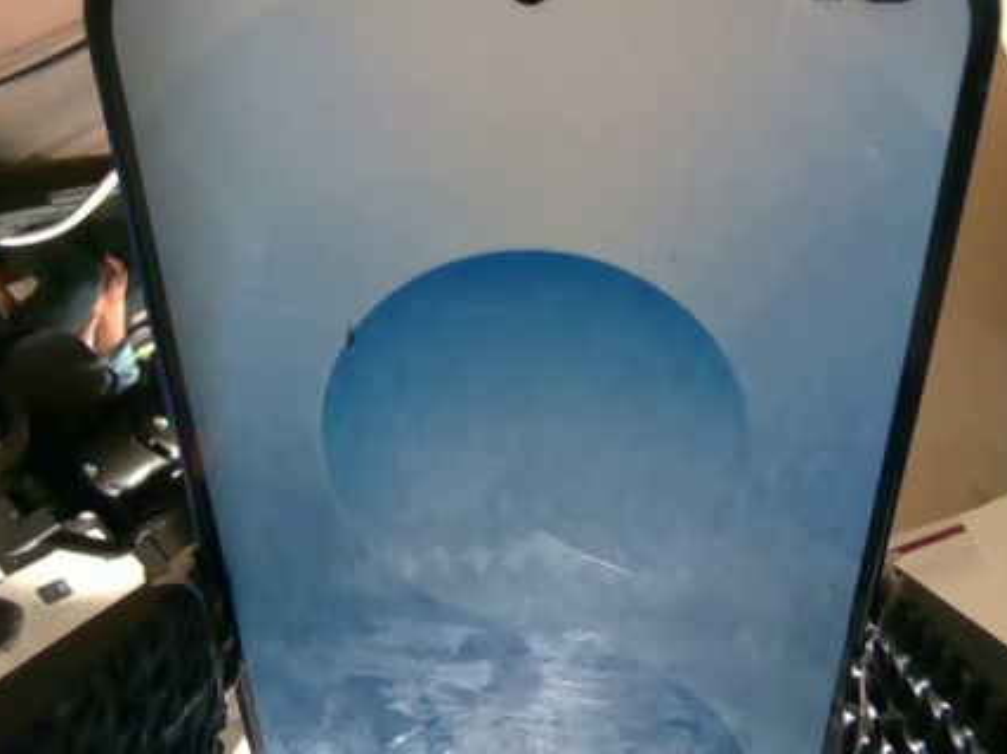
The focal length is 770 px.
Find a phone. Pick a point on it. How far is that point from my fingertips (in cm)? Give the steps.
Where the fingertips would meet: pixel (542, 601), depth ≈ 9.5 cm
Phone: pixel (547, 152), depth ≈ 7.2 cm
Forward = object depth − fingertip depth = 7.2 − 9.5 = -2.3 cm
Right of the fingertips ≈ 0.1 cm
Down from the fingertips ≈ -5.0 cm
Straight-line distance = √(forward² + right² + down²) = √((-2.3)² + 0.1² + (-5.0)²) = 5.5 cm
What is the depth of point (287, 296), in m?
0.077
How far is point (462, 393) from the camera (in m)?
0.081
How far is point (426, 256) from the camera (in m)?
0.076
